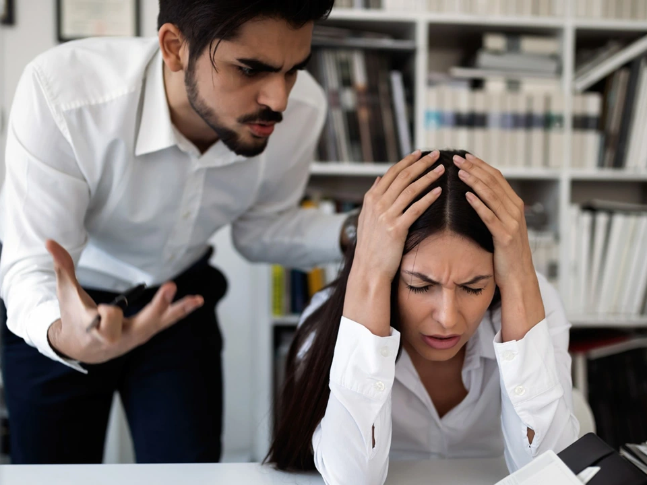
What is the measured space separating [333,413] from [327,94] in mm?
1420

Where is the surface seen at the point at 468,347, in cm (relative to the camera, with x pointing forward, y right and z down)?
(112, 26, 19)

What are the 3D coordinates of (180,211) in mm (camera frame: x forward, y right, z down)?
(1296, -289, -64)

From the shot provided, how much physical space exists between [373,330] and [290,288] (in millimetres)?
1269

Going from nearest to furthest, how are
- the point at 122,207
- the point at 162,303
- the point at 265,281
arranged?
the point at 162,303 < the point at 122,207 < the point at 265,281

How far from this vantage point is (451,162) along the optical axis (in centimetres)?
105

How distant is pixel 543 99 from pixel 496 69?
0.19m

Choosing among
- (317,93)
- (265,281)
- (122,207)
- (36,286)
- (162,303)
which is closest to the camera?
(162,303)

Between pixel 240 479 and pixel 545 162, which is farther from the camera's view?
pixel 545 162

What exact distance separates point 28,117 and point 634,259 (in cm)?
192

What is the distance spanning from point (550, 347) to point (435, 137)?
1.29 m

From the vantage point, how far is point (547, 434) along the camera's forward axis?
2.99 feet

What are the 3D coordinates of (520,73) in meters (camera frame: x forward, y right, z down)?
(2.15, 0.66, -0.57)

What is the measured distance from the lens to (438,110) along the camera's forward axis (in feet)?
6.96

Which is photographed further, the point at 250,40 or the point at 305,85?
the point at 305,85

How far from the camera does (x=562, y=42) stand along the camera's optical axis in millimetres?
2126

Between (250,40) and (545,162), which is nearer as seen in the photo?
(250,40)

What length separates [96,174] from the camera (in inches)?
46.5

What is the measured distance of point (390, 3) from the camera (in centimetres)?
207

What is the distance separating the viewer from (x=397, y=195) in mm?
982

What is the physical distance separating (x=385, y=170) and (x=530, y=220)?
1.82 feet

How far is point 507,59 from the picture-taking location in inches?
84.6

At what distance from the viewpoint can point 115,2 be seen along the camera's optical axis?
225 cm
